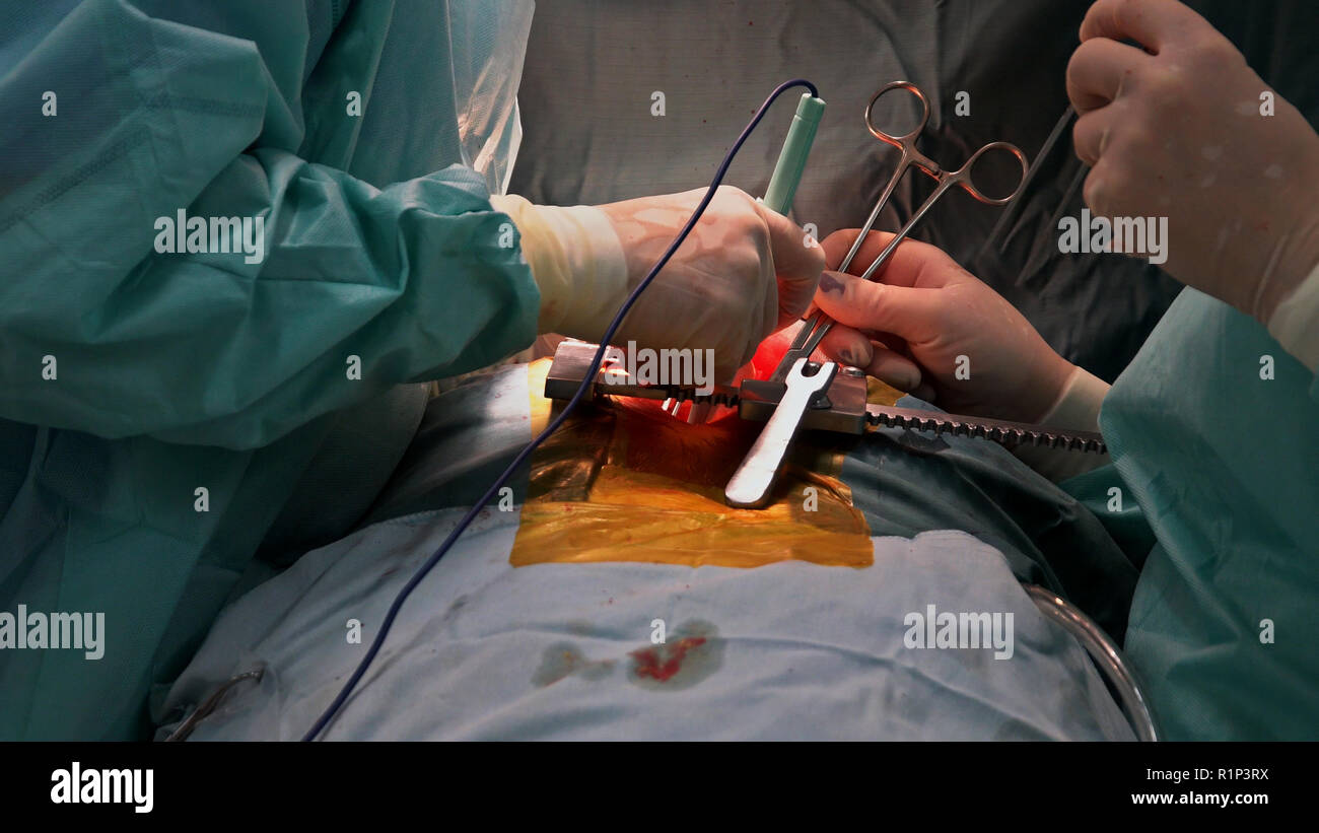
Measured from the camera, the white latex glove at 690,289 is 81 cm away.
The real-world distance between the white latex glove at 690,289 and the metal instrument at 794,413 is approximately 9 cm.
From the image, the width of the white latex glove at 690,289 is estimated at 9 cm.
Seen from the camera, the metal instrument at 794,413 lies at a depth of 81 cm.
